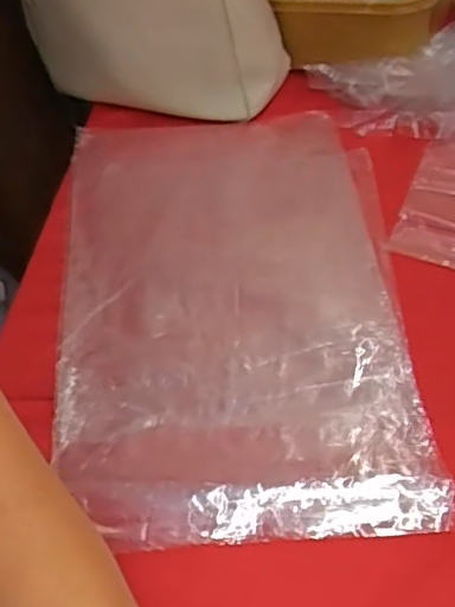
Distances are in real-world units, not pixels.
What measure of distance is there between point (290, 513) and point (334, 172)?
1.050 ft

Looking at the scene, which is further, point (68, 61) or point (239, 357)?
point (68, 61)

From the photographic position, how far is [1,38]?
0.812 metres

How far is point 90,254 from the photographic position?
1.759 ft

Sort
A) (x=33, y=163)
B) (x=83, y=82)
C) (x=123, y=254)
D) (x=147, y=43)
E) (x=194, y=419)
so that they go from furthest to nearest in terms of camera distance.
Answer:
(x=33, y=163) > (x=83, y=82) > (x=147, y=43) > (x=123, y=254) > (x=194, y=419)

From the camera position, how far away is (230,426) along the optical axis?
1.401 ft

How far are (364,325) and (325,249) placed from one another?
0.287 ft

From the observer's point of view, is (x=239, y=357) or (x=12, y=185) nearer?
(x=239, y=357)

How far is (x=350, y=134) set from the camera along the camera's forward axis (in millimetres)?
628

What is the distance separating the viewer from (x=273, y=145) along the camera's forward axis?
0.633 metres

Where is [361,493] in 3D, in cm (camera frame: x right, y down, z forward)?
(7.6, 10.8, 37.7)

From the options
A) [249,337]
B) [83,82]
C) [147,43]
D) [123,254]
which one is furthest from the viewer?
[83,82]

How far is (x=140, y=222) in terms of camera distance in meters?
0.569

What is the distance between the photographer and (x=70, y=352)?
468 millimetres

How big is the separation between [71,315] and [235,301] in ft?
0.387

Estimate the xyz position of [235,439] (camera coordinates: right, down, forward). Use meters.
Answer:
(0.005, 0.085, 0.420)

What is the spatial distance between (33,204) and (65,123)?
0.162 metres

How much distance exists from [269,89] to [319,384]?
319mm

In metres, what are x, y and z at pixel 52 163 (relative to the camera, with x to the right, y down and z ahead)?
(-0.245, -0.196, 0.978)

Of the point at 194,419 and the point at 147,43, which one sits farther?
the point at 147,43

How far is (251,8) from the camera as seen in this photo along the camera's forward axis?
0.586 metres

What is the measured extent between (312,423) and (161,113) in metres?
0.359

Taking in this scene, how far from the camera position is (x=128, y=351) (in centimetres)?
46.4
